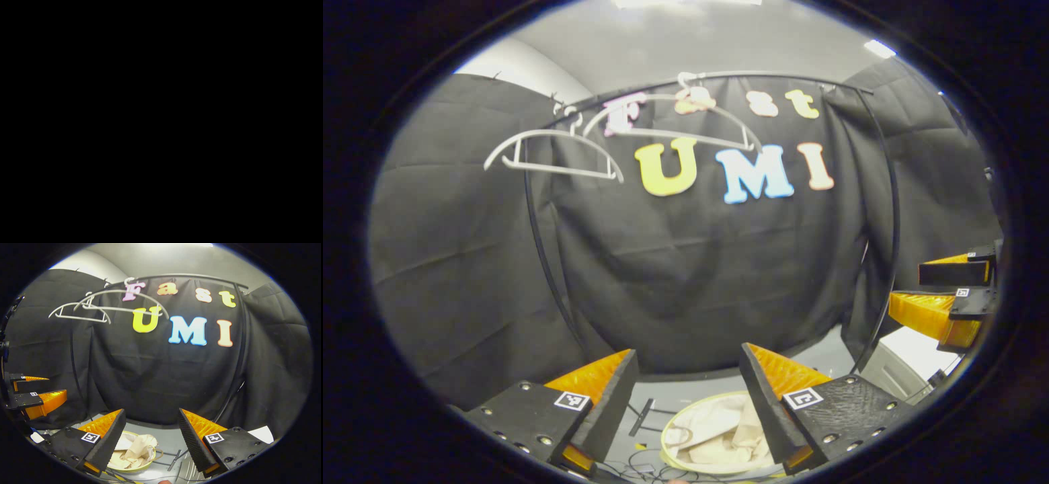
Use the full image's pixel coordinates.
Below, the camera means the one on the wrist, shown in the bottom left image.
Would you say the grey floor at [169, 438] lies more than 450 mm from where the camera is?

yes

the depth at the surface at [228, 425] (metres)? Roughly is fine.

Its depth is about 0.87 m.

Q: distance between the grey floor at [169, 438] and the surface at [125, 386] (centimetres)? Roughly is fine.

They're about 82 cm apart.

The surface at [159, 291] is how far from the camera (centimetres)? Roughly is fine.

Approximately 91 cm.

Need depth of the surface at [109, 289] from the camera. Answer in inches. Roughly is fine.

About 37 in.

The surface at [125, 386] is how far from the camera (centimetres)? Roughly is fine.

It's 104 cm away.

